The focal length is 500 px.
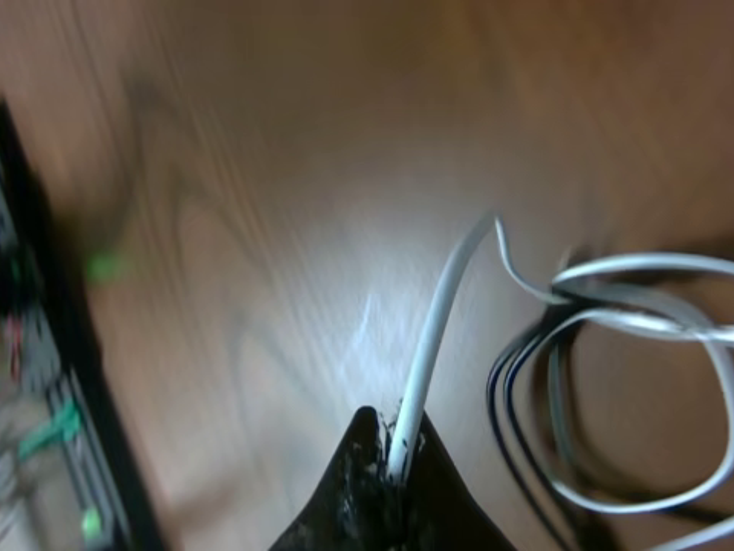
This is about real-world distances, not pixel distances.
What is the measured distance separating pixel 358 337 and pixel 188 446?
17.7 cm

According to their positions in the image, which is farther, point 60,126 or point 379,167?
point 60,126

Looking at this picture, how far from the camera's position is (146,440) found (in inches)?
15.76

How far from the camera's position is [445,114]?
0.262 metres

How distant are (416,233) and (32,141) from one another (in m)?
0.416

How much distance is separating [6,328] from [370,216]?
358 mm

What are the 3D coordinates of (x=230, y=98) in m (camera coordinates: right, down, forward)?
(-0.094, -0.121, 0.342)

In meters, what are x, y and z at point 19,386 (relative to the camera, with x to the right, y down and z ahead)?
(-0.308, 0.098, 0.442)

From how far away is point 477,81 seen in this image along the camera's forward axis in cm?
25.2

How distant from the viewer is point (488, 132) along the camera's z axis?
250 mm

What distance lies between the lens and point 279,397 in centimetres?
32.7

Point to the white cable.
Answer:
(427,352)

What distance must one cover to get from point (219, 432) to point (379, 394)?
13.9cm

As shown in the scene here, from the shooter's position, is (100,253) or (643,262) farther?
(100,253)

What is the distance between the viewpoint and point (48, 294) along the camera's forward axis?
430mm

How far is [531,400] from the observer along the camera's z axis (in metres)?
0.243

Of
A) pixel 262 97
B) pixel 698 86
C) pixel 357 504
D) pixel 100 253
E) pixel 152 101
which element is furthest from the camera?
pixel 100 253

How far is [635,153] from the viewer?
0.217 m
